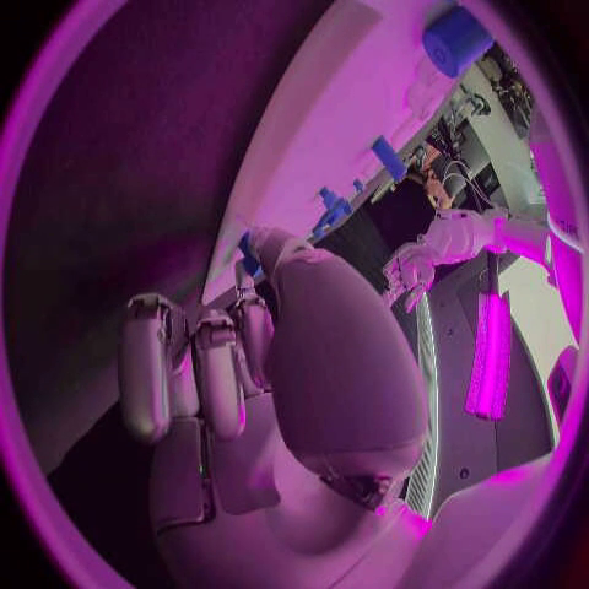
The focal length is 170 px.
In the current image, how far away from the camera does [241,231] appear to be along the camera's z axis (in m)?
0.111

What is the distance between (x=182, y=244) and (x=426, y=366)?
6.832 ft

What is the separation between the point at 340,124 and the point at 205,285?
0.143 meters

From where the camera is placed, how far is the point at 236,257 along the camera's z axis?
0.141m

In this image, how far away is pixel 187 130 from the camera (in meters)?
0.040

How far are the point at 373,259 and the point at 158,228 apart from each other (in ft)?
6.357

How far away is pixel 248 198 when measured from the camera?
0.081 meters

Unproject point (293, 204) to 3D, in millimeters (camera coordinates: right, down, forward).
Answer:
(3, -53, 115)

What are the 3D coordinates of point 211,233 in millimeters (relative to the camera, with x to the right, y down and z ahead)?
(-51, -32, 99)

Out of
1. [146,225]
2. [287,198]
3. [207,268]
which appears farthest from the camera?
[207,268]

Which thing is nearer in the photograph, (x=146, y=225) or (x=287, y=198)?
(x=146, y=225)

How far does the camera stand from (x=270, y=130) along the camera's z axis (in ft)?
0.189

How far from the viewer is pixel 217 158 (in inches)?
2.36

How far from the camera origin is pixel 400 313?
1.627 meters

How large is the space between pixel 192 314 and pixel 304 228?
0.596 feet

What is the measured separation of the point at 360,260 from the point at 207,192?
161.8 centimetres

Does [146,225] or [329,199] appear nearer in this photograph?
[146,225]

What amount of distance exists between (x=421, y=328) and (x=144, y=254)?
251.4cm

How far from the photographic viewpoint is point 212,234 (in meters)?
0.101

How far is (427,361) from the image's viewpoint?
54.38 inches

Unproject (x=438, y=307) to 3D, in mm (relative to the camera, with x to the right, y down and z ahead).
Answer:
(2047, 144, 1733)

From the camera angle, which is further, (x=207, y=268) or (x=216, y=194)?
(x=207, y=268)

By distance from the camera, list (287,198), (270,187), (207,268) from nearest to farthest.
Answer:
(270,187) < (287,198) < (207,268)
